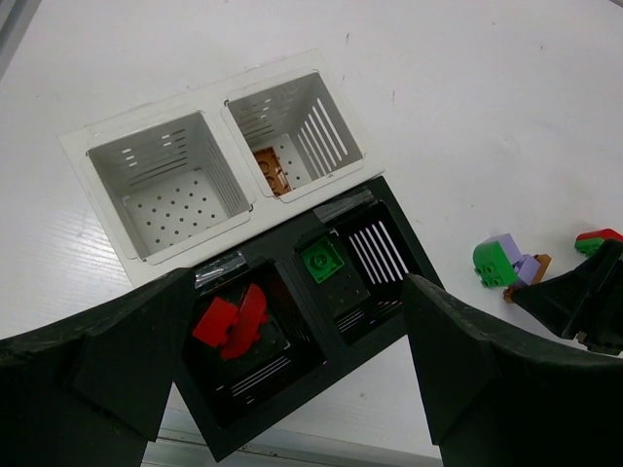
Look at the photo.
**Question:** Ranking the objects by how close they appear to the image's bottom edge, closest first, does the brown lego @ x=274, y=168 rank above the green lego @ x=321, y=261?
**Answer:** no

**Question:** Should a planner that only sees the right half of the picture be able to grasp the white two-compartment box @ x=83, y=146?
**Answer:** no

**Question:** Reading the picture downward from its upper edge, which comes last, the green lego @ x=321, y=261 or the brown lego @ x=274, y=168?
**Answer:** the green lego

